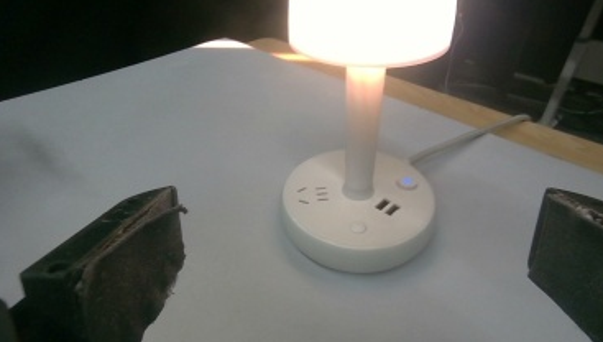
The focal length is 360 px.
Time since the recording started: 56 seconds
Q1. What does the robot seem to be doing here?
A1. It seems to be reaching toward a table lamp, perhaps to operate or grasp it.

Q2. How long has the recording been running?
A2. 56 seconds

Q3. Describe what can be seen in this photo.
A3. A white table lamp with a round base stands glowing on a pale tabletop, with a cord running out behind it. The base has power sockets, two USB-style ports and buttons. Two dark, worn gripper fingers show at the left and right edges, and the background is mostly dark.

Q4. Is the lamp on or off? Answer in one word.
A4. On

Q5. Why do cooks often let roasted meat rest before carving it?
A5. Resting helps the meat hold on to more of its juices when it is cut.

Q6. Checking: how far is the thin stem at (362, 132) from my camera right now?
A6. 0.230 meters.

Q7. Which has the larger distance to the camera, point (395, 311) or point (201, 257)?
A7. Point (201, 257).

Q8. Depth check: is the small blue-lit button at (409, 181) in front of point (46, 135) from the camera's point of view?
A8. Yes.

